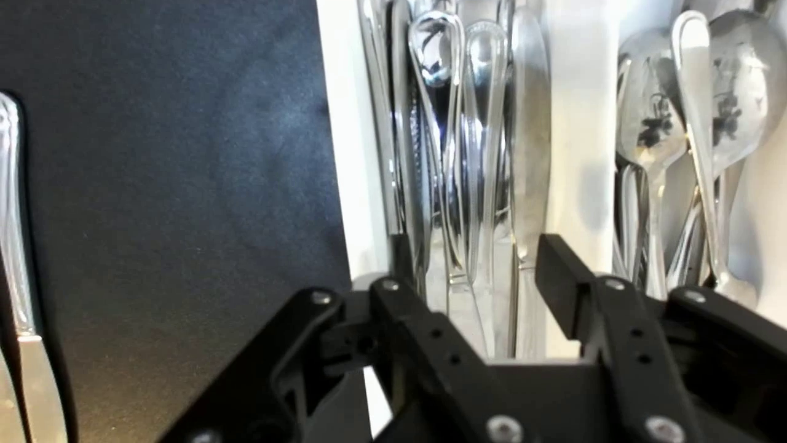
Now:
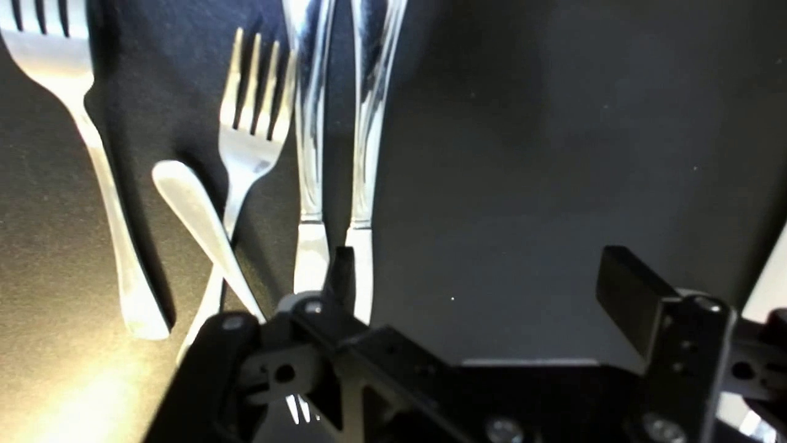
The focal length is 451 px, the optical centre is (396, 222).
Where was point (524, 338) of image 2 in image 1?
out of view
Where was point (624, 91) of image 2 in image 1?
[212, 237]
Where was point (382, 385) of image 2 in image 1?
on the gripper
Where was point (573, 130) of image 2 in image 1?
[180, 267]
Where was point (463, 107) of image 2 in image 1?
[83, 245]
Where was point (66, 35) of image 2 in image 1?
out of view
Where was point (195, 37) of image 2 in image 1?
out of view
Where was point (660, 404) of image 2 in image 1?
on the gripper
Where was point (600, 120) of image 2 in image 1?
[200, 260]
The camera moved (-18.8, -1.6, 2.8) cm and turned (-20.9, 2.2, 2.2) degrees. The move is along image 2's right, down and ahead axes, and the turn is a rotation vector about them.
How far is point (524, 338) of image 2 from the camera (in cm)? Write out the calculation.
Match in image 1: out of view, so can't triangulate
Estimated depth ≈ 25.6 cm
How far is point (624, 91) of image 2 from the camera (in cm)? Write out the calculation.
Match in image 1: (212, 237)
Lens distortion: small
Corrected for the turn = (212, 237) rotated by (20.9, -2.2, -2.2) degrees = (178, 74)
Parallax in x = 178 - 624 = -446 px
Pixels from centre = 178 - 396 = -218 px
Depth = (focal length * move right - pixels from centre * move ahead) / parallax = (451 * (-18.8) - (-218) * 2.8) / (-446) = (-8478.8 - (-610.4)) / (-446) = -7868.4 / (-446) = 17.6 cm
